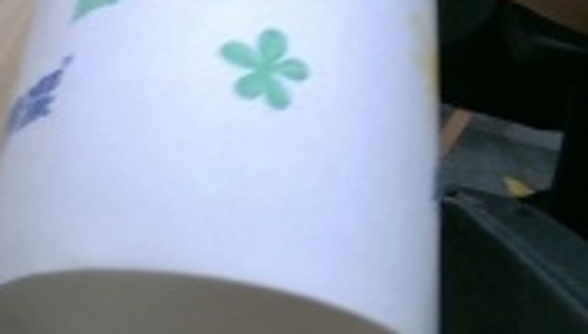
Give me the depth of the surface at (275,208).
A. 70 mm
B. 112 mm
A.
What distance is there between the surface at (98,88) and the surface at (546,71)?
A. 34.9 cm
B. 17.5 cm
A.
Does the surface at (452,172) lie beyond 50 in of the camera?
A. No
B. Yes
B.
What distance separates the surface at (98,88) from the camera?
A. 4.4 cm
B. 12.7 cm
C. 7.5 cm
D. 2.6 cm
C.
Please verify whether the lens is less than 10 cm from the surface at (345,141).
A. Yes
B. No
A.
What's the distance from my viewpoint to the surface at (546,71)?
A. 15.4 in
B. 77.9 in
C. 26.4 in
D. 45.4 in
A.
